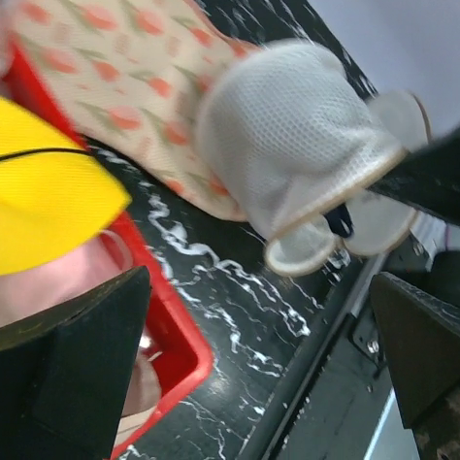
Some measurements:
Q1. How far is the dark strap at pixel (x=33, y=153) from where the fingertips are (inches)?
A1. ~7.9 in

